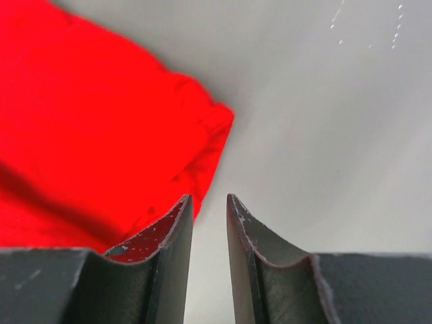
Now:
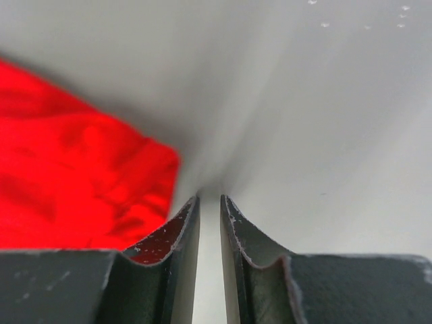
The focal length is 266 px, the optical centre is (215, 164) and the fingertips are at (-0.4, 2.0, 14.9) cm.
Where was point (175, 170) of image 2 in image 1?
[227, 133]
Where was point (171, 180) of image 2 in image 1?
[222, 144]
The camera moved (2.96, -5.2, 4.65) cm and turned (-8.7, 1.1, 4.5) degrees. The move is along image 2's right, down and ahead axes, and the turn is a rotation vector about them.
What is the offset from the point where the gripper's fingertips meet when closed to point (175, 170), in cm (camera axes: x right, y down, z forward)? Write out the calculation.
In image 1: (227, 133)
Lens distortion: small
Corrected for the turn = (227, 133) rotated by (8.7, -1.1, -4.5) degrees = (218, 90)
Disparity in y = 90 - 170 = -80 px
Pixels from centre = 90 - 164 = -74 px
Depth = (focal length * move down - pixels from centre * move ahead) / disparity = (266 * (-5.2) - (-74) * 4.65) / (-80) = (-1383.2 - (-344.1)) / (-80) = -1039.1 / (-80) = 13.0 cm
Right of the camera = (x - centre x) * depth / focal length = (175 - 215) * 13.0 / 266 = -2.0 cm
Down from the camera = (y - centre y) * depth / focal length = (170 - 164) * 13.0 / 266 = 0.3 cm
Offset = (right, down, depth) - fingertips = (-2.0, 0.3, 13.0) - (-0.4, 2.0, 14.9) = (-1.6, -1.7, -1.9) cm
Is that point where the fingertips would close? no
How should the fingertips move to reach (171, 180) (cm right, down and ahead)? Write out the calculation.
In image 1: (222, 144)
Lens distortion: small
Corrected for the turn = (222, 144) rotated by (8.7, -1.1, -4.5) degrees = (214, 102)
Disparity in y = 102 - 180 = -78 px
Pixels from centre = 102 - 164 = -62 px
Depth = (focal length * move down - pixels from centre * move ahead) / disparity = (266 * (-5.2) - (-62) * 4.65) / (-78) = (-1383.2 - (-288.3)) / (-78) = -1094.9 / (-78) = 14.0 cm
Right of the camera = (x - centre x) * depth / focal length = (171 - 215) * 14.0 / 266 = -2.3 cm
Down from the camera = (y - centre y) * depth / focal length = (180 - 164) * 14.0 / 266 = 0.8 cm
Offset = (right, down, depth) - fingertips = (-2.3, 0.8, 14.0) - (-0.4, 2.0, 14.9) = (-1.9, -1.2, -0.9) cm
Is that point where the fingertips would close? maybe
